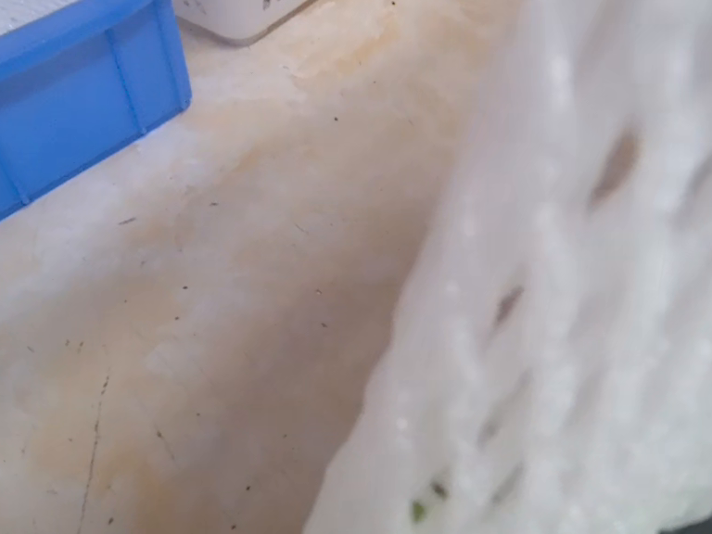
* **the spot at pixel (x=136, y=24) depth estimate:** 273 millimetres.
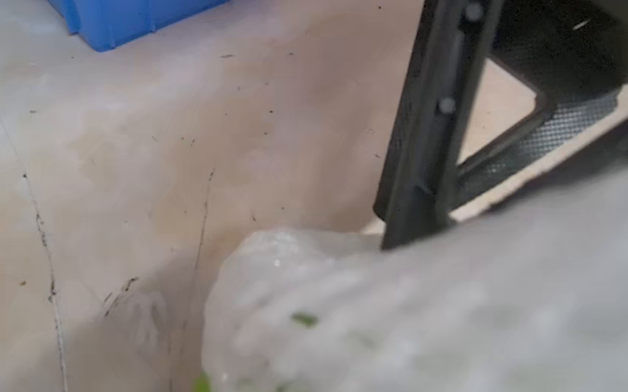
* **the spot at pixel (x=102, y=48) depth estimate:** 255 millimetres.
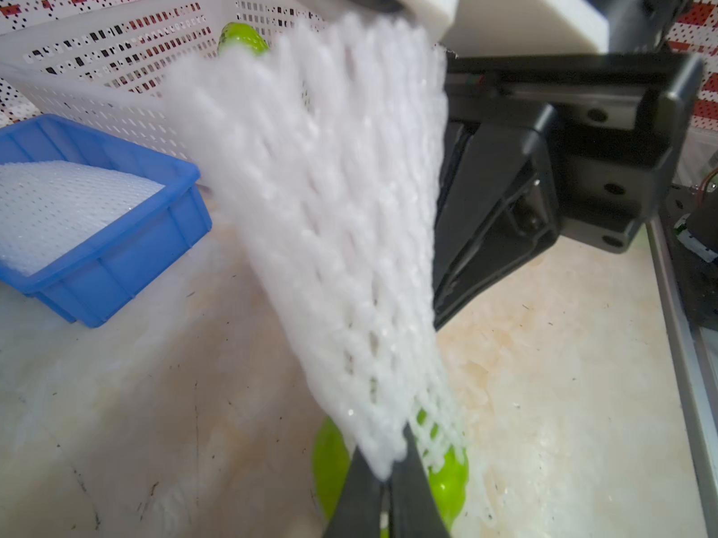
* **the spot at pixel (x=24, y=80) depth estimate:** 268 millimetres.
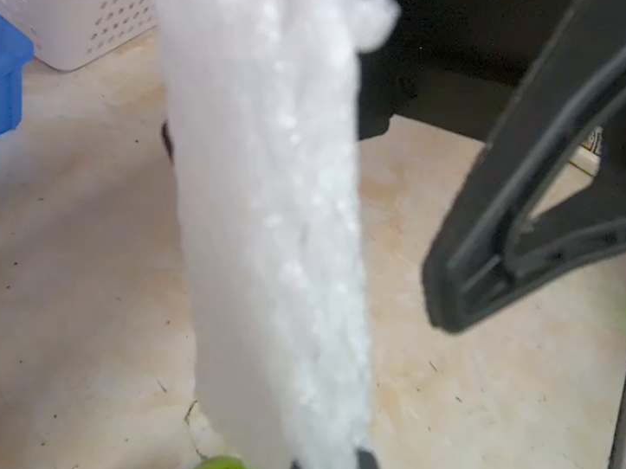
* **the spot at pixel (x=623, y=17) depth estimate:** 89 millimetres.
